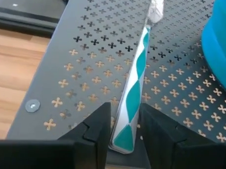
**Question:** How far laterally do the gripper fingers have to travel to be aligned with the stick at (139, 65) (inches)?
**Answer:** 0.4 inches to the right

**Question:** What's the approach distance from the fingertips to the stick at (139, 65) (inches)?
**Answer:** 1.3 inches

